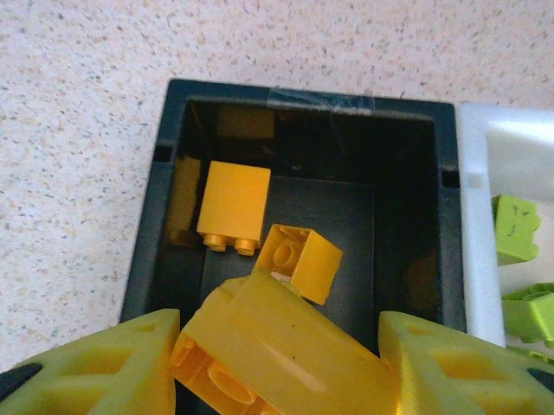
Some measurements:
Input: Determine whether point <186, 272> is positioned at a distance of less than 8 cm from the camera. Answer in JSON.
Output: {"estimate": false}
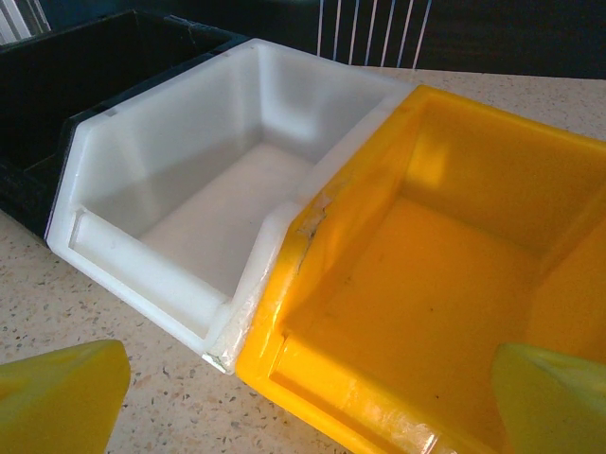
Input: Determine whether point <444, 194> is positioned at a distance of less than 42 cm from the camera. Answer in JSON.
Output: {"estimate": true}
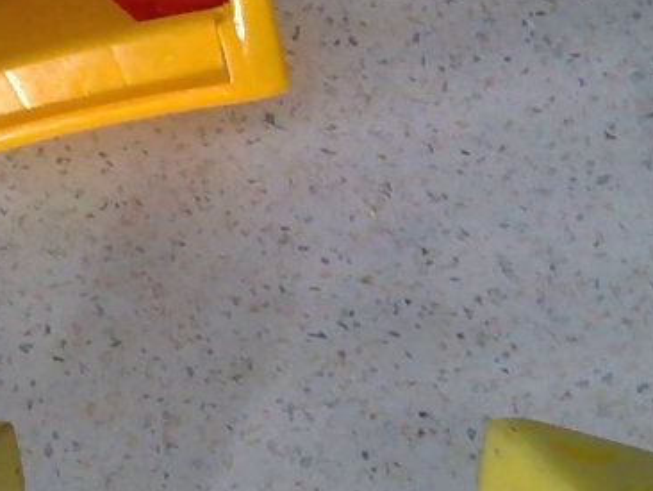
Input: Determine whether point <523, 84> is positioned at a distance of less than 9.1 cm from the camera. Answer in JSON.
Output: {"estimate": false}
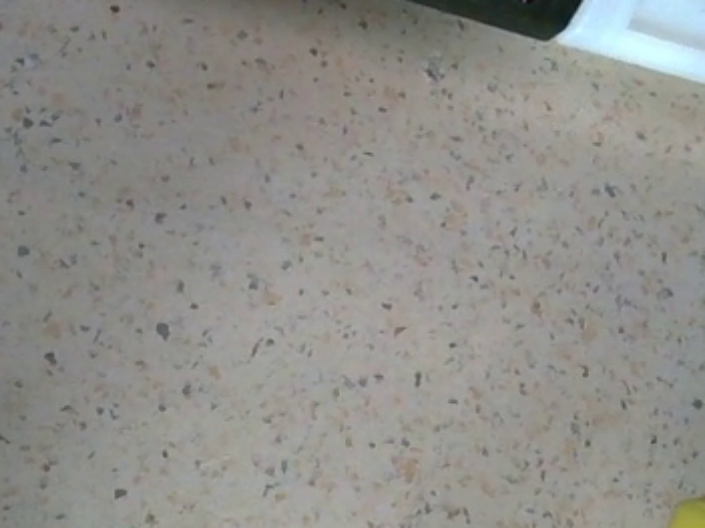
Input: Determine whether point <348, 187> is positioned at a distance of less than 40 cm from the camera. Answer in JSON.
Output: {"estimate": true}
